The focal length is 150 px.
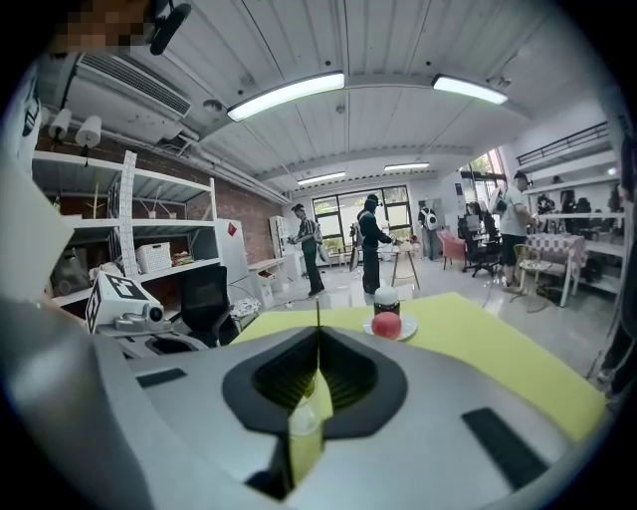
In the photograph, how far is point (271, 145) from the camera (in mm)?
2326

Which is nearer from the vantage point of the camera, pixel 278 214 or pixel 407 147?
pixel 407 147

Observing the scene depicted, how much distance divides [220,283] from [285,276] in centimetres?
249.9

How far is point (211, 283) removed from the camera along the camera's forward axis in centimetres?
109.0

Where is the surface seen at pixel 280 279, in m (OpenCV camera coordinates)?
(-0.808, 0.610, 3.197)

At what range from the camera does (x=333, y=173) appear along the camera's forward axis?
3261 mm

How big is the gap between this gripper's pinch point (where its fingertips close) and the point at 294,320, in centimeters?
46.4

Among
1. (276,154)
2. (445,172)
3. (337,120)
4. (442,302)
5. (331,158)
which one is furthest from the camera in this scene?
(445,172)

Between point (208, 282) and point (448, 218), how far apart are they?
602.2 cm

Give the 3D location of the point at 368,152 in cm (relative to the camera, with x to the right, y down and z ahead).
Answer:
(113.0, -215.8, 283.9)

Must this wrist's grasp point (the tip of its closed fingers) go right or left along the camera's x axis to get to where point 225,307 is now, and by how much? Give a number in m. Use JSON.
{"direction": "left", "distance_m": 0.739}

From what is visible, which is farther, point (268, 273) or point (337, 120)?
point (268, 273)

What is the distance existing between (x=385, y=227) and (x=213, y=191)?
4358mm

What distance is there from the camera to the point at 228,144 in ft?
6.52

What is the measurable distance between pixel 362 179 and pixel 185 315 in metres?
4.93

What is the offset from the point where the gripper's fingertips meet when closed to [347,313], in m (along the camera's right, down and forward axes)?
(0.116, 0.166, 0.396)

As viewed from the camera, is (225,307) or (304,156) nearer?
(225,307)

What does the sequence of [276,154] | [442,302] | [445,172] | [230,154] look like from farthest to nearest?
[445,172]
[276,154]
[230,154]
[442,302]

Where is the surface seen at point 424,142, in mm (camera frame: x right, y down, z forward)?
(2367, -2395, 2448)

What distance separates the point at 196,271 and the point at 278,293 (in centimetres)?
231.3

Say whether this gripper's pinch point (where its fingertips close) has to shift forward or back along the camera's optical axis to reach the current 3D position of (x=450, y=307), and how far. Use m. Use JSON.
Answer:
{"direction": "forward", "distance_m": 0.262}

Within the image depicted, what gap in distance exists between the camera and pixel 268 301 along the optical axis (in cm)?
261.8

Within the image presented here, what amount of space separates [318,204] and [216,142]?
3.15 m

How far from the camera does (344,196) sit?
436.4cm

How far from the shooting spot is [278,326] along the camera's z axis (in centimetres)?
49.0

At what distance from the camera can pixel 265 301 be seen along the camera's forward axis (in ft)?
8.26

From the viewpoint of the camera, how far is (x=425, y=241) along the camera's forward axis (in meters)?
3.81
